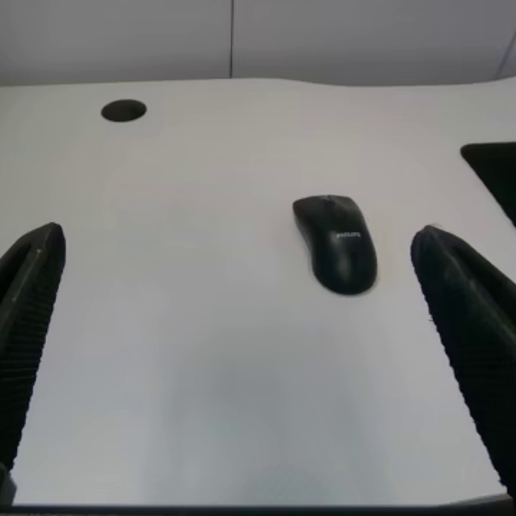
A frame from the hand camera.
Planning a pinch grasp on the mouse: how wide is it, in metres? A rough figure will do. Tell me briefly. Maybe 0.05 meters.
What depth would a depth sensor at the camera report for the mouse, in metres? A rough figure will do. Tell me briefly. 0.39 meters, roughly.
